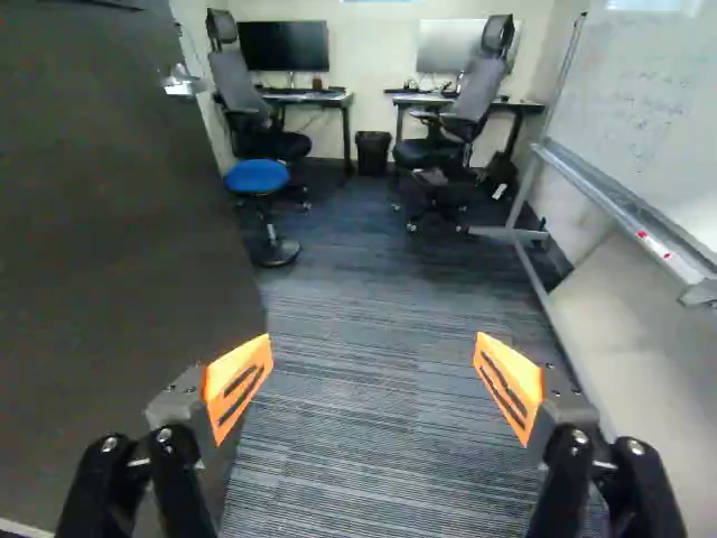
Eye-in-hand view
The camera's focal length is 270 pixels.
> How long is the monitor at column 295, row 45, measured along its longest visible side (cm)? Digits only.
78.5
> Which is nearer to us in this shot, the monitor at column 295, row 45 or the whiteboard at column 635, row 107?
whiteboard
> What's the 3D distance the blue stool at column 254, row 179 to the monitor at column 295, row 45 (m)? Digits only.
1.859
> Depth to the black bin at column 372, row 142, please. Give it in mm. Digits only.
2736
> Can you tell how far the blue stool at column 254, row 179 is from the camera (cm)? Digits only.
135.2
